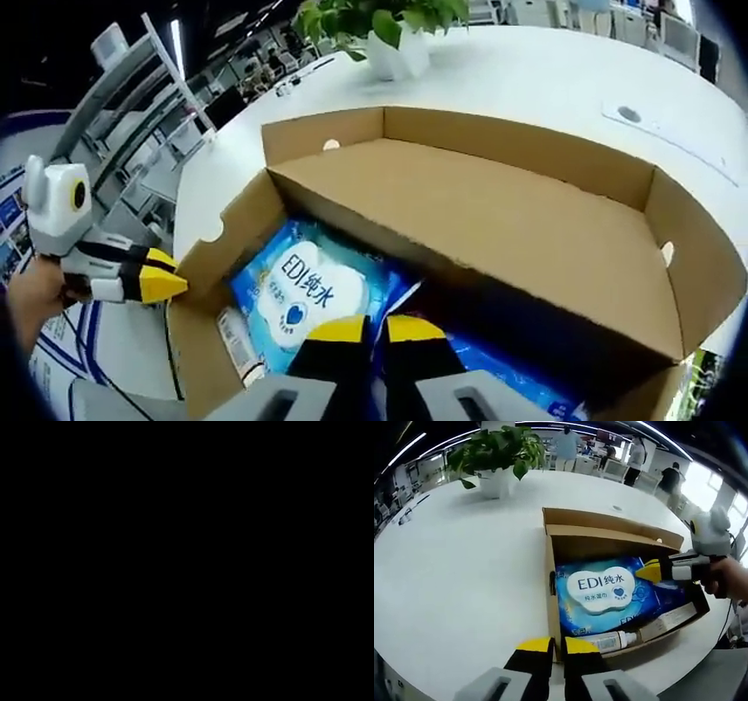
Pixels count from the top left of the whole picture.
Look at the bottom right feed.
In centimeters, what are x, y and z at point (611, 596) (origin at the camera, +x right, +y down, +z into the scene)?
(7.3, 5.1, 19.1)

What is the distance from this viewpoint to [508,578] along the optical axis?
24.0 cm

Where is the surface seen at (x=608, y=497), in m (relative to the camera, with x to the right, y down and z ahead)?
(0.229, -0.309, 0.598)

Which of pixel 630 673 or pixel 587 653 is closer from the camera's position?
pixel 587 653

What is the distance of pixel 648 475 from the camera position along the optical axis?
2.187 meters

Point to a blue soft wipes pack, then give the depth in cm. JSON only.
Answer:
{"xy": [605, 595], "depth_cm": 19.2}

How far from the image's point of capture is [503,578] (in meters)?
0.237

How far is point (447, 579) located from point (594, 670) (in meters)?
0.298

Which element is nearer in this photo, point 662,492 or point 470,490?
point 470,490

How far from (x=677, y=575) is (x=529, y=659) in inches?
8.24

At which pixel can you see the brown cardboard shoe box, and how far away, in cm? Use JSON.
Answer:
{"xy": [613, 541], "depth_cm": 20.4}

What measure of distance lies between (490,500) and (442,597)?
0.402 metres

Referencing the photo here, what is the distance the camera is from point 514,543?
0.991 ft

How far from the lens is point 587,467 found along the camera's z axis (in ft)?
7.852

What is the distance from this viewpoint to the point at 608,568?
0.223 metres

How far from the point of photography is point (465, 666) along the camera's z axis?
0.123m

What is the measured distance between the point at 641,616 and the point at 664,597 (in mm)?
59

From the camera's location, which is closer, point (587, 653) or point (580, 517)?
point (587, 653)

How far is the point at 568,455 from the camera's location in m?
2.074
